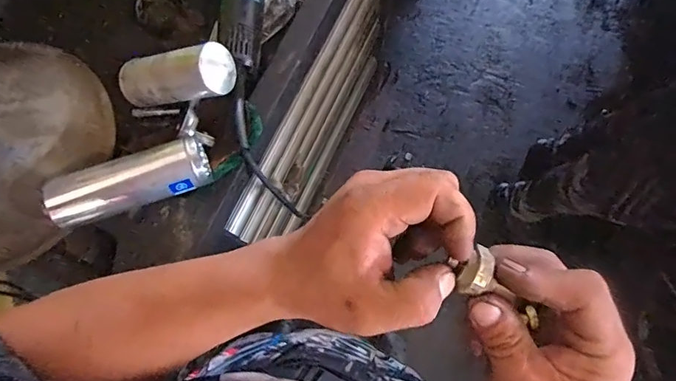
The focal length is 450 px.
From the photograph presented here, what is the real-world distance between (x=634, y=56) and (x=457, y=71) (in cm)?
57.7

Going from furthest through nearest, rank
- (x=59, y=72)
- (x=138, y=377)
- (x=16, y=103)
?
(x=59, y=72) > (x=16, y=103) > (x=138, y=377)

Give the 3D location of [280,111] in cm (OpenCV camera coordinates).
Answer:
(-7.5, -10.5, 59.5)

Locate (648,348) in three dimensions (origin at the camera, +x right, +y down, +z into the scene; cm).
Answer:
(80.9, 41.1, 120.5)

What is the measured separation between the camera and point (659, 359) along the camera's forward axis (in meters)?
1.173

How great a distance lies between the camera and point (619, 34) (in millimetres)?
1530

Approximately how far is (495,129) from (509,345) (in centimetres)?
133.0

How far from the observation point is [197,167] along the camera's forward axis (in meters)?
0.504

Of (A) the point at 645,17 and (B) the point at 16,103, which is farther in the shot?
(A) the point at 645,17

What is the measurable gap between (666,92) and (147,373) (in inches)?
64.08

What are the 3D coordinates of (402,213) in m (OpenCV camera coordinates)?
(0.034, 0.012, 0.238)

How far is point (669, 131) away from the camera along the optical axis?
120.8 centimetres

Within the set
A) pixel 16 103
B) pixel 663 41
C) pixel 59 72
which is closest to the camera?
pixel 16 103

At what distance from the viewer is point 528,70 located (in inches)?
60.10

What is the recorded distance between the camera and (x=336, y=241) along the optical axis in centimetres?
24.2

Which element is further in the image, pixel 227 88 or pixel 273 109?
pixel 273 109

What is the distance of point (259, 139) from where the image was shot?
0.571m

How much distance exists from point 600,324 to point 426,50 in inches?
56.01

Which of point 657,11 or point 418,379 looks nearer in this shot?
point 418,379

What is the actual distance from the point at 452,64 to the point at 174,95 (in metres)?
1.182

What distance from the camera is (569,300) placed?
0.233 metres

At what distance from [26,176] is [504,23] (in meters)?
1.499

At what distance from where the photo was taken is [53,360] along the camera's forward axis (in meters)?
0.285
